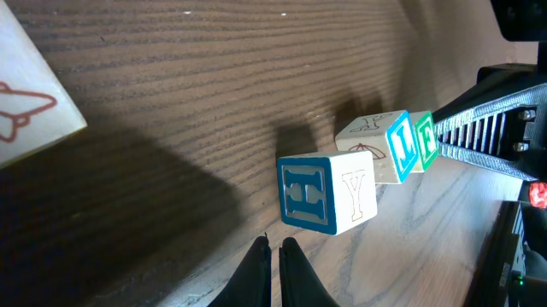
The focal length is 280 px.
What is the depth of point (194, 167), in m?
0.10
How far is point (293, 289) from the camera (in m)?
0.06
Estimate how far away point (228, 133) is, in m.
0.11
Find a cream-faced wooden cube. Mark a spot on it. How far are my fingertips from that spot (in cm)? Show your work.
Where the fingertips would meet: at (272, 251), depth ≈ 9.5 cm
Cream-faced wooden cube: at (379, 133), depth ≈ 13.3 cm
Forward = object depth - fingertip depth = 13.3 - 9.5 = 3.8 cm
Right of the fingertips ≈ 5.1 cm
Down from the fingertips ≈ -4.3 cm
Distance = sqrt(forward^2 + right^2 + down^2) = sqrt(3.8^2 + 5.1^2 + (-4.3)^2) = 7.7 cm
